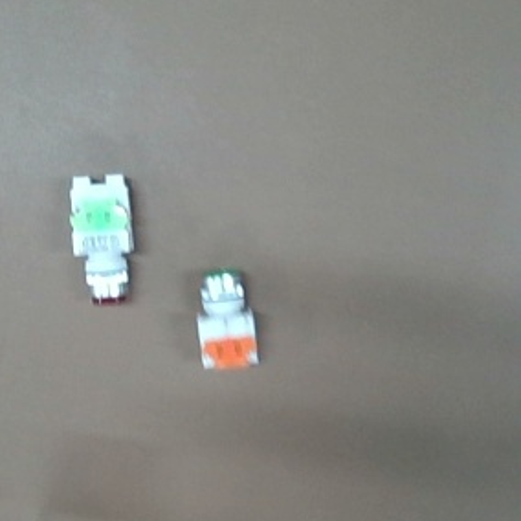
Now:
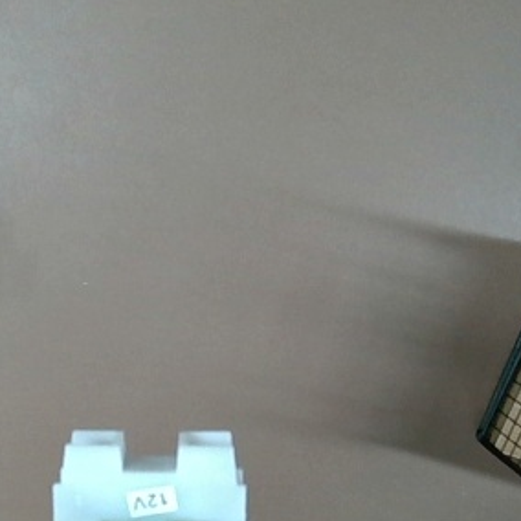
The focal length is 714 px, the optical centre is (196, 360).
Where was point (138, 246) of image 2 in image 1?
[421, 280]
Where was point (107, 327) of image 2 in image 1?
[392, 369]
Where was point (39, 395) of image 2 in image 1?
[323, 448]
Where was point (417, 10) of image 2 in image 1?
out of view
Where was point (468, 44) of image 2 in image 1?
out of view
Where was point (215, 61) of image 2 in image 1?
[492, 74]
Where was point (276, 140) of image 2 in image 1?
out of view
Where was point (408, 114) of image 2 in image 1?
out of view
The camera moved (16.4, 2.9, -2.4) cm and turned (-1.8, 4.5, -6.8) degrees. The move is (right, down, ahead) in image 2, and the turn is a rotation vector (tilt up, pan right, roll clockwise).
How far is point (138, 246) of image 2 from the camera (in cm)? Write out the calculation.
Match in image 1: (421, 280)
Lens distortion: small
Without the rotation = (421, 280) rotated by (1.8, -4.5, 6.8) degrees = (370, 283)
Shift in x = 370 - 138 = 232 px
Pixels from centre = 370 - 196 = 174 px
Depth = (focal length * move right - pixels from centre * move ahead) / shift = (714 * 16.4 - 174 * (-2.4)) / 232 = (11709.6 - (-417.6)) / 232 = 12127.2 / 232 = 52.3 cm
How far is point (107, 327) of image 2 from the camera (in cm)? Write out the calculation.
Match in image 1: (392, 369)
Lens distortion: small
Without the rotation = (392, 369) rotated by (1.8, -4.5, 6.8) degrees = (332, 366)
Shift in x = 332 - 107 = 225 px
Pixels from centre = 332 - 196 = 136 px
Depth = (focal length * move right - pixels from centre * move ahead) / shift = (714 * 16.4 - 136 * (-2.4)) / 225 = (11709.6 - (-326.4)) / 225 = 12036 / 225 = 53.5 cm
